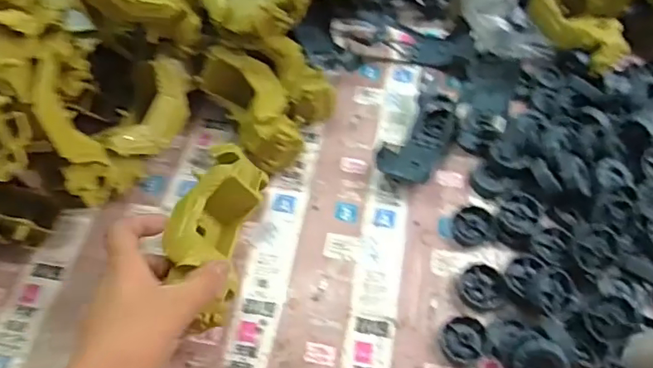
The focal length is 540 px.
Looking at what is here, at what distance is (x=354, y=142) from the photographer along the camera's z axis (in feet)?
1.819

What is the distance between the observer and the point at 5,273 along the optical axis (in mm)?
475

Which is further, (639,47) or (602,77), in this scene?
(639,47)

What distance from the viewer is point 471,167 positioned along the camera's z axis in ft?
1.741

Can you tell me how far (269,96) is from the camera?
0.513 metres

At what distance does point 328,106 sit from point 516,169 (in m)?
0.194

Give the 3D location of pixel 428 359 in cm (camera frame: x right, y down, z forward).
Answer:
(8.1, 14.0, 43.0)

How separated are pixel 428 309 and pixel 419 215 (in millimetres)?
92

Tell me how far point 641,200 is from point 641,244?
4.1 centimetres

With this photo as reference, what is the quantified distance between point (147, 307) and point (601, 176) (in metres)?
0.407

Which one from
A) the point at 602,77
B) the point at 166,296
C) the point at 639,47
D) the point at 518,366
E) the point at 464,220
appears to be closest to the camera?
the point at 166,296

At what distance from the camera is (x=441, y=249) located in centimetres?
48.3

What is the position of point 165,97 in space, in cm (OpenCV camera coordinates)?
(-15.2, -8.2, 51.0)

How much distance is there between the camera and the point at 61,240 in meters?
0.491

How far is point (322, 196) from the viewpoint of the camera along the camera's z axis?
52.0cm

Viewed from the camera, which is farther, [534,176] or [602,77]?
[602,77]

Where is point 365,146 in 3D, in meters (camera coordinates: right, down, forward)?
(0.039, -0.039, 0.551)

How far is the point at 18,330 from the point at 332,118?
1.145 feet

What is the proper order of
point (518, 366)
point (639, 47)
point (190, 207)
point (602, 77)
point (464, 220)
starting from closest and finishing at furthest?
point (518, 366) → point (190, 207) → point (464, 220) → point (602, 77) → point (639, 47)

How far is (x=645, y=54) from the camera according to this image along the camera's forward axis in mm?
647

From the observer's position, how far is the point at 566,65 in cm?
59.2

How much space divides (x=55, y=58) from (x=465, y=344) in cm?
39.3

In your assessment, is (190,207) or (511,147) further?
(511,147)
